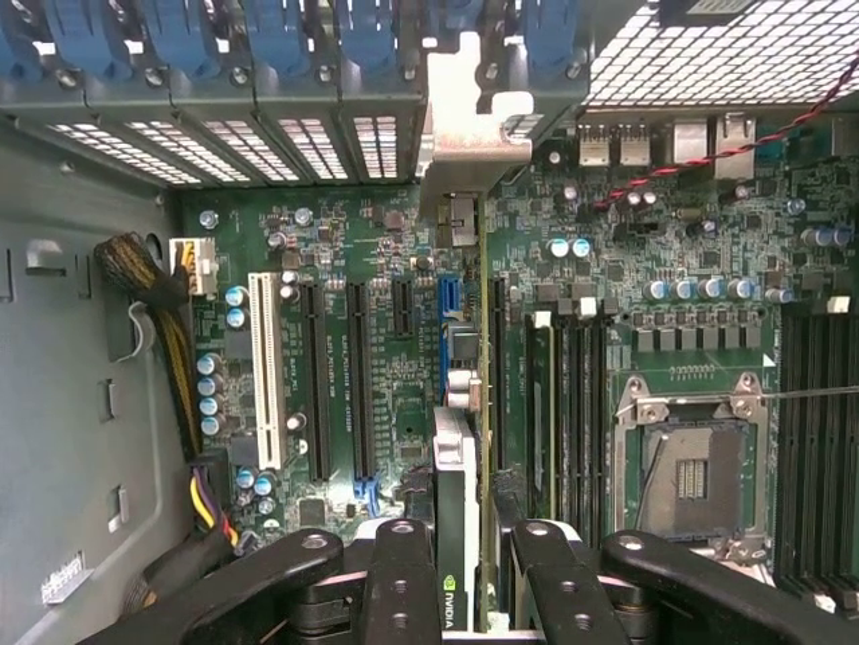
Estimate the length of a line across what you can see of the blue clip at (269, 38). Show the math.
True size ≈ 1.2 cm
Opposite edges: (250, 41), (303, 34)
Size in the image = √((303 - 250)² + (41 - 34)²) = 53 px
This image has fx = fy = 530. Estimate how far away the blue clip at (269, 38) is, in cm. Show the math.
Depth = focal length × true size / size in the image = 530 × 1.2 / 53 = 12.0 cm
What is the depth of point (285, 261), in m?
0.24
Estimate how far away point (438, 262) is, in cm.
24.1
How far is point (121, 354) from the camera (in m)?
0.19
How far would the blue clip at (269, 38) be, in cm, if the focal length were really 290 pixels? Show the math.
Depth = focal length × true size / size in the image = 290 × 1.2 / 53 = 6.6 cm
